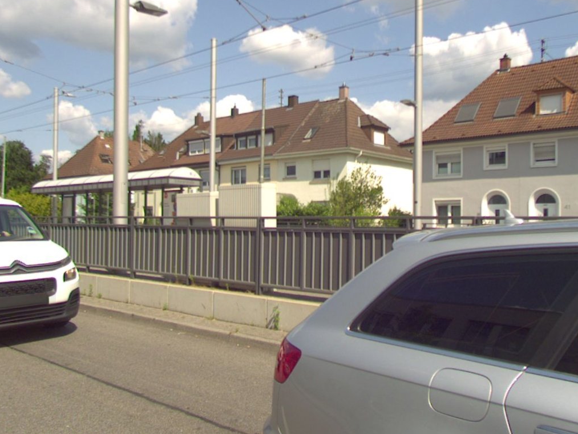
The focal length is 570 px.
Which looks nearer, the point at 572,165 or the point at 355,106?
the point at 572,165

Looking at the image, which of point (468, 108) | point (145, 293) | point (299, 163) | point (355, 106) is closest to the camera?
point (145, 293)

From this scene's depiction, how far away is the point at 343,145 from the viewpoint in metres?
38.5

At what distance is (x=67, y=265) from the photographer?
23.5 feet

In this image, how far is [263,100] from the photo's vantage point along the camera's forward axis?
37.4 meters

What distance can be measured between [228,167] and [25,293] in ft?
130

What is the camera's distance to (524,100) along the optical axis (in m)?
32.5

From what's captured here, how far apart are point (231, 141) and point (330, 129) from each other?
417 inches

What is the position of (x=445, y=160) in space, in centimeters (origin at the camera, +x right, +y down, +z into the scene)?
(929, -325, 3364)

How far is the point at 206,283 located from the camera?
7.90 meters

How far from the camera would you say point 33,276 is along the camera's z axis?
6.66 metres

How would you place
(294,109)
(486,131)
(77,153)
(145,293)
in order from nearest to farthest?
(145,293), (486,131), (294,109), (77,153)

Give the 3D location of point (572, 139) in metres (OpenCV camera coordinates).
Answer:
(14.36, -3.82, 28.80)

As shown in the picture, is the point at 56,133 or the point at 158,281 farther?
the point at 56,133

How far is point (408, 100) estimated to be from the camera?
1696 cm

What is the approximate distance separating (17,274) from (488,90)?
3349 centimetres

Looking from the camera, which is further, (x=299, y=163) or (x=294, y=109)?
(x=294, y=109)

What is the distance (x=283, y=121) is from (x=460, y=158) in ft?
57.1

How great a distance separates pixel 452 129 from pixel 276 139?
14.8 m

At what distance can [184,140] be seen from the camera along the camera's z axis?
54.8 meters

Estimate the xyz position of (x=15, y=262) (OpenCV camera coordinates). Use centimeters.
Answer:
(-319, 51, 666)

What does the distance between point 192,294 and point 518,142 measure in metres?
27.0

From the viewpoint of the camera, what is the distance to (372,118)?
42583mm
